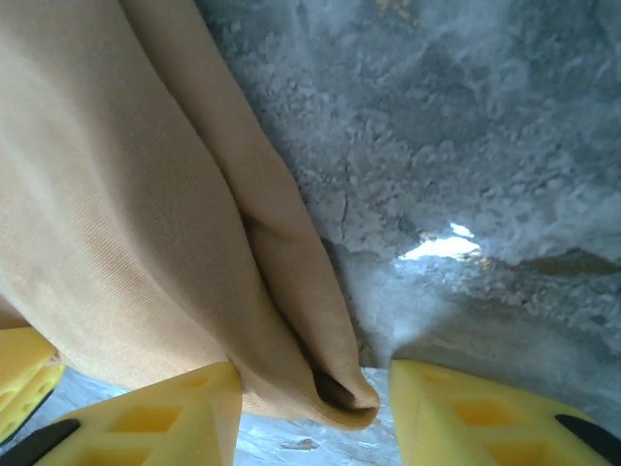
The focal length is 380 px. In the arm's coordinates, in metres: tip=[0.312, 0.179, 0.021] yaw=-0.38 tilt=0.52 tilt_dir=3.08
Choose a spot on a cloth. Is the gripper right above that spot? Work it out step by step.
Cloth: at (126, 214)
Going straight down, the gripper lands at: (316, 376)
Offset right in the picture ≈ -0.030 m
Offset up in the picture ≈ 0.047 m
Picture right, in the arm's axes = (cos(yaw), sin(yaw)) = (cos(-0.38), sin(-0.38)) = (0.929, -0.371)
Picture up, in the arm's axes = (-sin(yaw), cos(yaw)) = (0.371, 0.929)
Move = offset right × picture right + offset up × picture up = -0.030 × (0.929, -0.371) + 0.047 × (0.371, 0.929) = (-0.010, 0.055) m
Target = tip + move = (0.312, 0.179) + (-0.010, 0.055) = (0.302, 0.234) m
Distance to move = √((-0.010)² + 0.055²) = 0.056 m
Lined up (within 0.02 m)? 0.056 ≥ 0.02, so no
